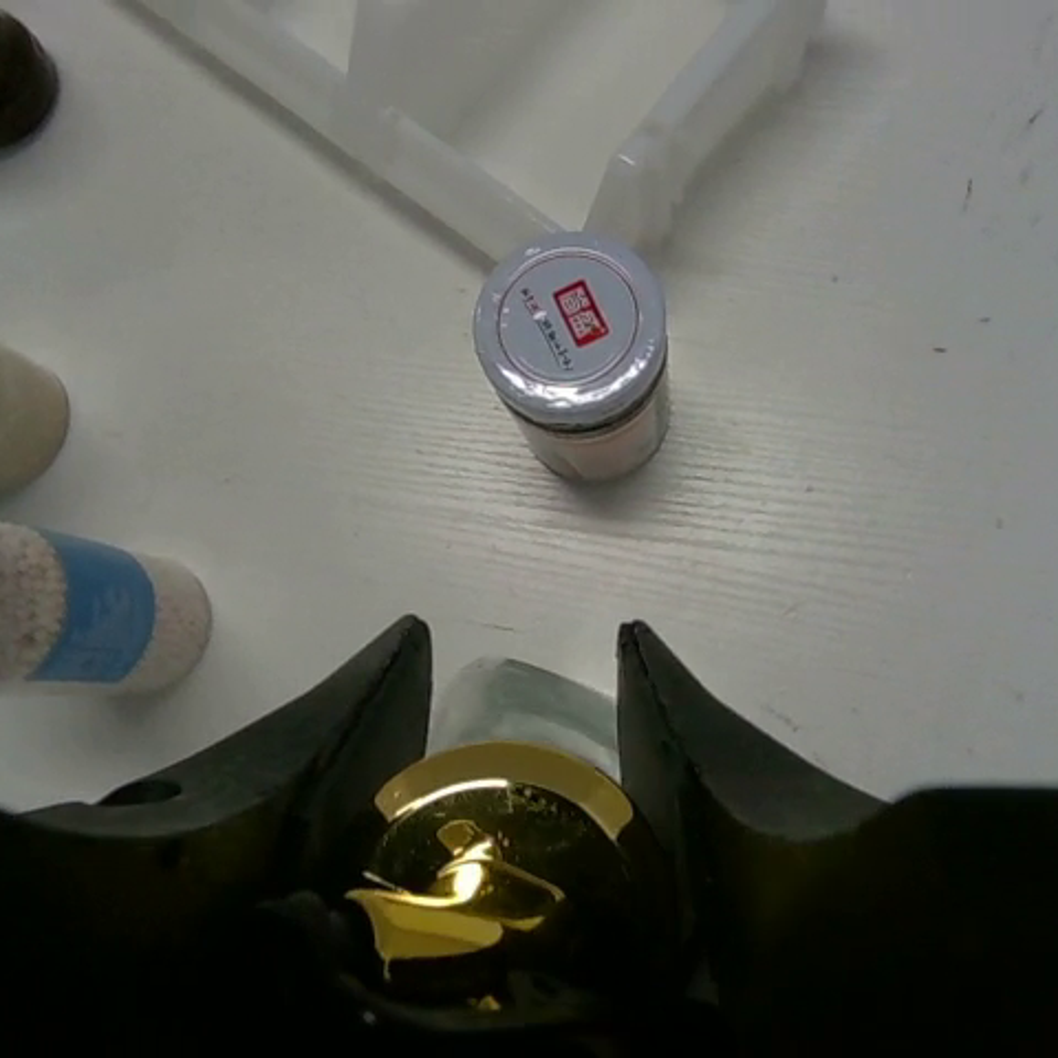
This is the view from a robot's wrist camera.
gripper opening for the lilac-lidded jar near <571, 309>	6 centimeters.
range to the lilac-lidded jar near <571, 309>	27 centimeters.
